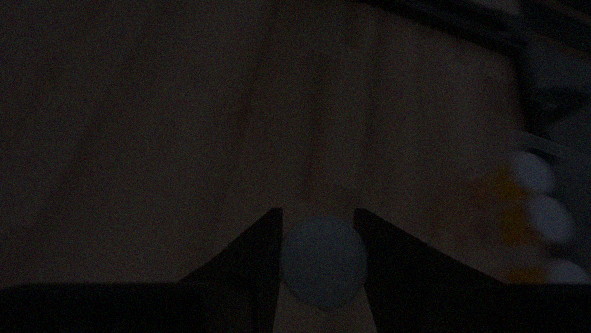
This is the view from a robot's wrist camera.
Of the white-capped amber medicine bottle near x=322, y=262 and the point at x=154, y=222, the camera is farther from the point at x=154, y=222.
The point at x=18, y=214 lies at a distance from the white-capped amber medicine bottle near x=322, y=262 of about 27.4 centimetres.
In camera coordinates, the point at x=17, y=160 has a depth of 25.0 centimetres.
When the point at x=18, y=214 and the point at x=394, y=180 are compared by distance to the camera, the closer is the point at x=18, y=214.
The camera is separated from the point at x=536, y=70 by 46.7 centimetres.
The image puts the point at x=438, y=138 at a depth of 38.5 centimetres.
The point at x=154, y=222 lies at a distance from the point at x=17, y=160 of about 12.6 centimetres.
